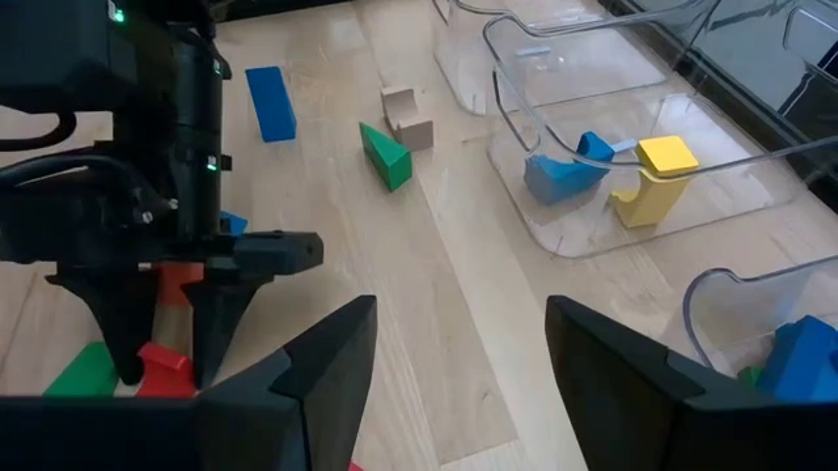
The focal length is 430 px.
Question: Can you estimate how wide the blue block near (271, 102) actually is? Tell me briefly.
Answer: 31 mm wide.

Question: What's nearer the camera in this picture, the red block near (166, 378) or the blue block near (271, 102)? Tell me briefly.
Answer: The red block sits closer.

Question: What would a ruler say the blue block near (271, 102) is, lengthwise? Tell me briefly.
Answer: Best guess, 64 mm.

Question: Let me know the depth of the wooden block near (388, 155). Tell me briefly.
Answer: Around 342 mm.

